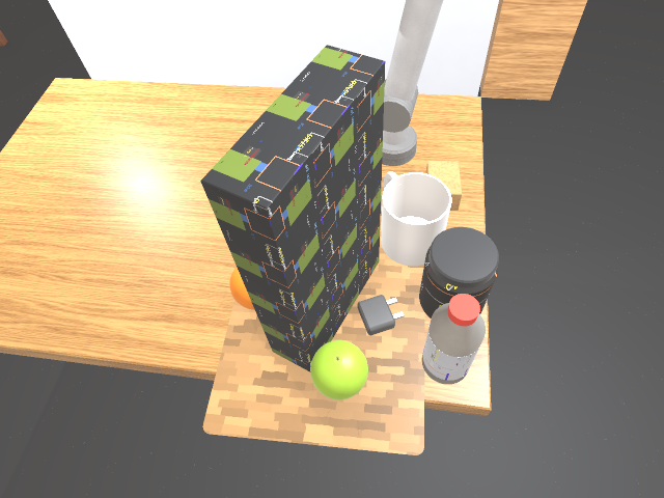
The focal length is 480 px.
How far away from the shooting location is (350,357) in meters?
0.55

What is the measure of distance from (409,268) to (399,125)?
216 millimetres

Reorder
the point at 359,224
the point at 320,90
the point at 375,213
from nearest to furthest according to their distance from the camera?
the point at 320,90, the point at 359,224, the point at 375,213

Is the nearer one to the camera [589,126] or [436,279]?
[436,279]

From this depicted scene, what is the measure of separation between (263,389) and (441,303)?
0.24 meters

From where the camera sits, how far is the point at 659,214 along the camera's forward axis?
5.110 feet

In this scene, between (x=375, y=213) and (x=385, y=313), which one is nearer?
(x=375, y=213)

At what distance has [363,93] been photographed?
40.8 cm

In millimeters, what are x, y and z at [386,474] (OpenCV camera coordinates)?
(132, 548, 1177)

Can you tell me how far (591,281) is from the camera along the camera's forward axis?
1436 millimetres

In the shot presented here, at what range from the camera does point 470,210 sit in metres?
0.73

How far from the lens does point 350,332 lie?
0.63 metres

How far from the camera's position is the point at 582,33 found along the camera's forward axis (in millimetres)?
2123

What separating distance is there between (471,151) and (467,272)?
1.080 feet

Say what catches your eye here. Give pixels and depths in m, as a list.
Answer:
- charger (378, 314): 0.620 m
- bottle (453, 339): 0.496 m
- mug (412, 206): 0.708 m
- box (307, 200): 0.391 m

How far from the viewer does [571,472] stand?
1.15 m

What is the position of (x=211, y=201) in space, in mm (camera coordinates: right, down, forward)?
(-93, -36, 373)

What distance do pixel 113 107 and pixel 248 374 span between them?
2.022 ft
